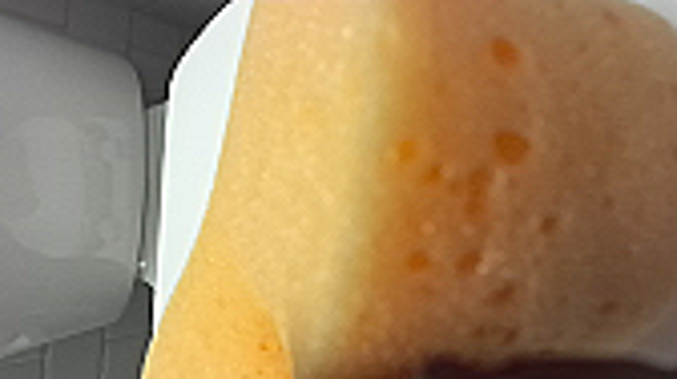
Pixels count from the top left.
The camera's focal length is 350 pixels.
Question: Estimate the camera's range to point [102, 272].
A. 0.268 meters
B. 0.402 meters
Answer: B.

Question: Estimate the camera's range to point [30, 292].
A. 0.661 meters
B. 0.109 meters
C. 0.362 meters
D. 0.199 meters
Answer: C.

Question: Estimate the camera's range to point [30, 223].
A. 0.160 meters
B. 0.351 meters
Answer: B.

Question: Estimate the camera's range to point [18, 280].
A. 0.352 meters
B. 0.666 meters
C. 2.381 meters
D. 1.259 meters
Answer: A.

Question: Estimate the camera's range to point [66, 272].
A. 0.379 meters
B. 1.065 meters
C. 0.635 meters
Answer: A.

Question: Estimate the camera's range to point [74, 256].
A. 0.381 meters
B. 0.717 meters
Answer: A.

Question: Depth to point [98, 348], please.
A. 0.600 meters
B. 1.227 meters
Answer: A.

